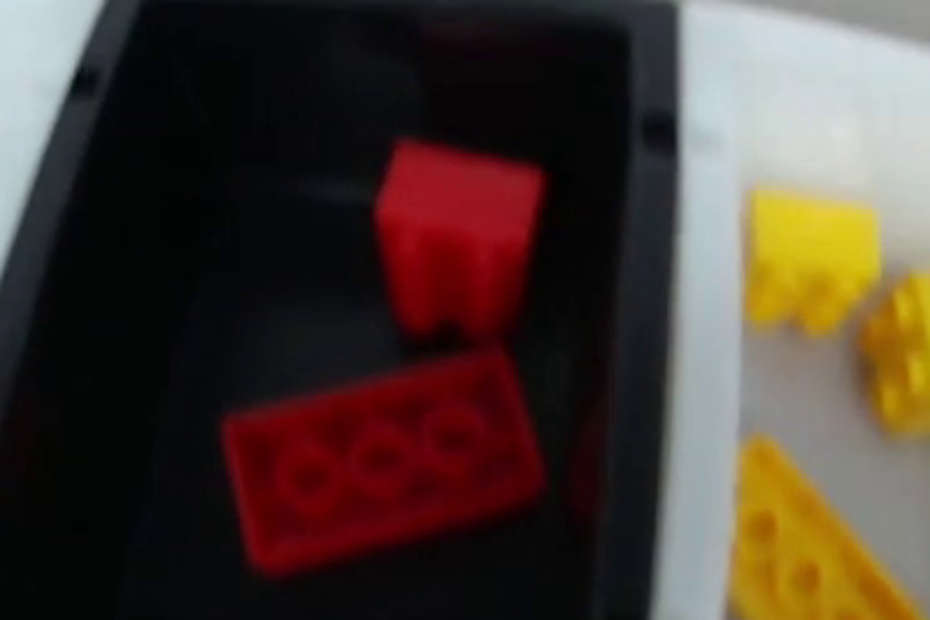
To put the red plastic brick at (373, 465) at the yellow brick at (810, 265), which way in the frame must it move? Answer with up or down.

up

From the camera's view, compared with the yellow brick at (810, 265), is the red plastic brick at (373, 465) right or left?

left

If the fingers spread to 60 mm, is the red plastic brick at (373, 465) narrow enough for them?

yes

